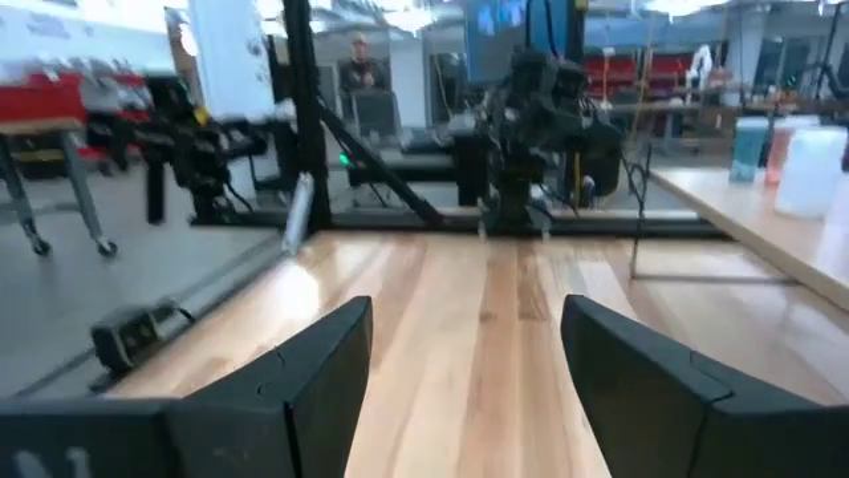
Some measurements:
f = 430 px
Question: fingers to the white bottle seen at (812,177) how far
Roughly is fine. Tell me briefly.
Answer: About 0.35 m.

